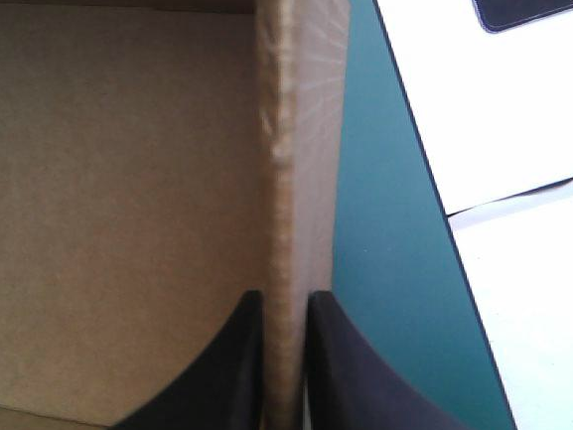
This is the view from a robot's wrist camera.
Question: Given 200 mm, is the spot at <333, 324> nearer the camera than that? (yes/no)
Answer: Yes

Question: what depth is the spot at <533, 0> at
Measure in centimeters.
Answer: That's 31.3 cm.

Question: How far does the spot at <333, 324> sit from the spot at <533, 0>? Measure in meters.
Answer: About 0.304 m.

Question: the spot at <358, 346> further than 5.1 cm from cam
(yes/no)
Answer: Yes

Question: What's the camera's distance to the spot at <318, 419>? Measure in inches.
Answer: About 3.9 in.

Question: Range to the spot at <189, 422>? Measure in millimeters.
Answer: Around 68 mm.

